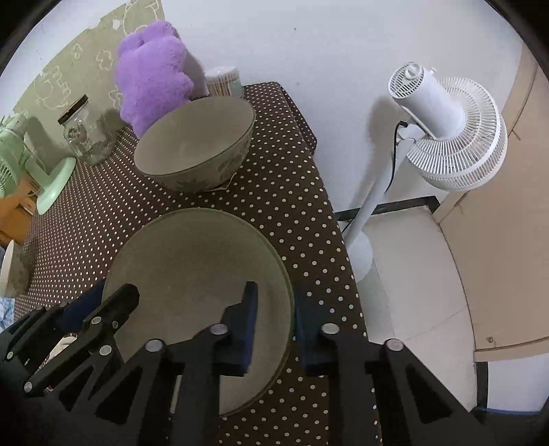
Q1. Find a large grey-green bowl. Give the pixel, then the depth in centimeters. Answer 'NOT_FOUND' if you can't see it.
A1. (x=199, y=274), 13.9 centimetres

Q2. Does point (x=329, y=355) appear deeper in the image than point (x=420, y=113)?
A2. No

Q3. How far is point (x=154, y=176) to point (x=359, y=288)? Report lengths in centimeters. Tell me briefly.
A3. The distance separating point (x=154, y=176) and point (x=359, y=288) is roughly 88.1 centimetres.

